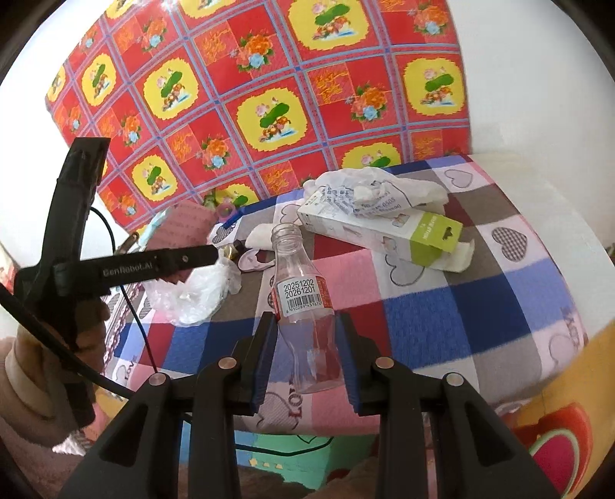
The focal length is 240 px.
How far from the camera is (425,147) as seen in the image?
1.214 feet

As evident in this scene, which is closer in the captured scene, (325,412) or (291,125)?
(325,412)

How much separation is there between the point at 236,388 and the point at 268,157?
0.412 meters

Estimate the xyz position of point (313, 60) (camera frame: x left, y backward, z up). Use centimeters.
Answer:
(-0.8, -27.3, 30.8)

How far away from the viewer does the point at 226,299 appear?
312 millimetres

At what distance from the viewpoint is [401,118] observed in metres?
0.337

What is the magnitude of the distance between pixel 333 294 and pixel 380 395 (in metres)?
0.194

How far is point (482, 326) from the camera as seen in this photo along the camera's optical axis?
0.170 m

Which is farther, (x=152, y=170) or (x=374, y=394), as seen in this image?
(x=152, y=170)

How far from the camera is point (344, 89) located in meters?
0.310

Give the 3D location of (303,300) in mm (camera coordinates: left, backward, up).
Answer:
(3, -116, -21)

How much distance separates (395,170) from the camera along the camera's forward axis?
1.250ft

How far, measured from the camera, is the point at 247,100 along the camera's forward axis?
0.324m

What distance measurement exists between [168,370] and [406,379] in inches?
12.35

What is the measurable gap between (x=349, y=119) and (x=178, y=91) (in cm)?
31.1

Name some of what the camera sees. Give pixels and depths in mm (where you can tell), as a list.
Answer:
- empty clear bottle (304, 303)
- table (481, 292): 193 mm
- crumpled printed bag (369, 190): 229 mm

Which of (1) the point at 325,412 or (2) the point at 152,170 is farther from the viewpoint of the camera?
(2) the point at 152,170

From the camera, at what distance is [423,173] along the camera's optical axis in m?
0.354
